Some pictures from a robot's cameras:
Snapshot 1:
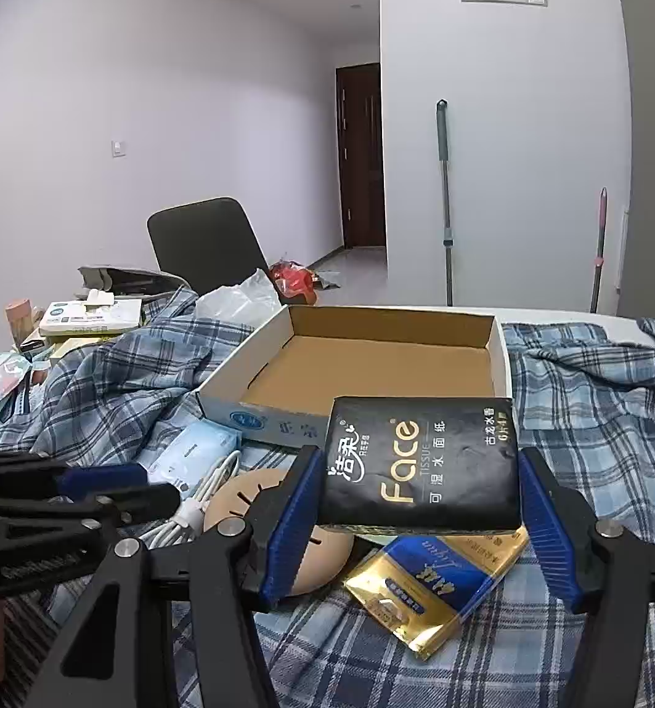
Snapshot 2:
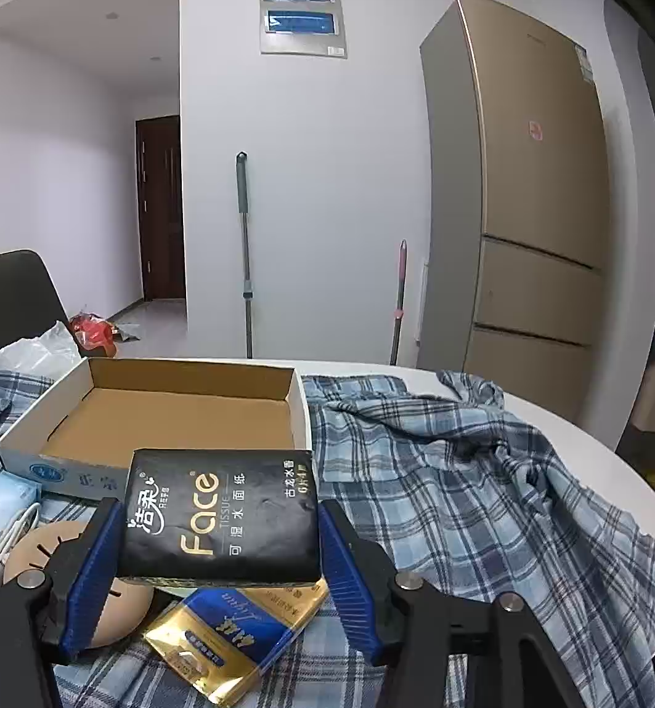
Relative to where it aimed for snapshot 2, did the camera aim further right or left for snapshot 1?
Left
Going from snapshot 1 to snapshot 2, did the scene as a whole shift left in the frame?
Yes
